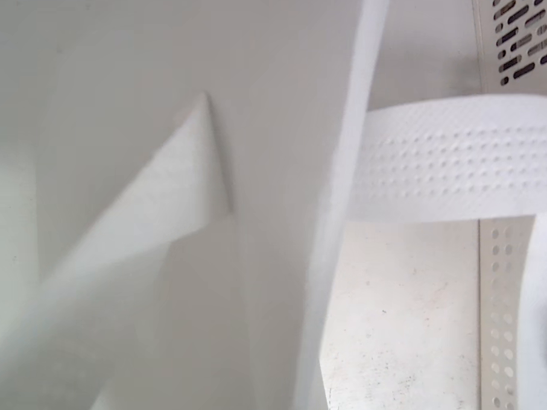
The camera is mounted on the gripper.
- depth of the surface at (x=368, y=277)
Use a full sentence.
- From the lens, the surface at (x=368, y=277) is about 0.368 meters away.
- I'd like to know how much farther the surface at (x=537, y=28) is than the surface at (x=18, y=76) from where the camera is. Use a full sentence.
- Behind the surface at (x=18, y=76), at a greater camera distance, sits the surface at (x=537, y=28), by 0.057 meters.
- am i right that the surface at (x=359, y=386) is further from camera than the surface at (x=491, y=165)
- Yes
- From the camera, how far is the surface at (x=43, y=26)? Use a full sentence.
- The distance from the camera to the surface at (x=43, y=26) is 0.323 meters.
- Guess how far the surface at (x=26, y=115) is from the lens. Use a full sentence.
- Seen from the camera, the surface at (x=26, y=115) lies at a depth of 0.311 meters.
